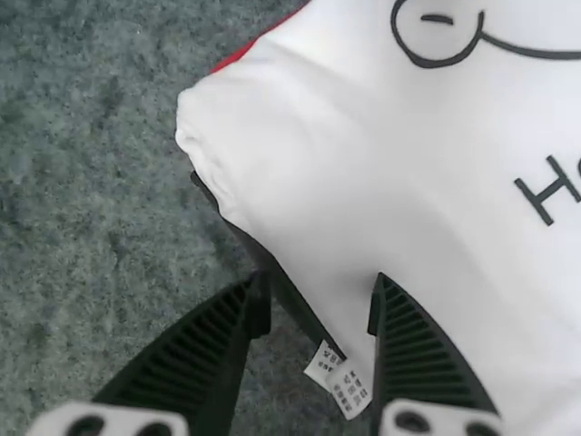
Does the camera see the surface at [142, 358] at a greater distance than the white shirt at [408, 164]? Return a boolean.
false
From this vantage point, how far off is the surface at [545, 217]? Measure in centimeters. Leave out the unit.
13.8
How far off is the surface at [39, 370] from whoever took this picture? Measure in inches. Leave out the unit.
7.4
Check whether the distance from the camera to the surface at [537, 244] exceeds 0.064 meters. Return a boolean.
true
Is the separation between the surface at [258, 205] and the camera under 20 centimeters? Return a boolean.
true
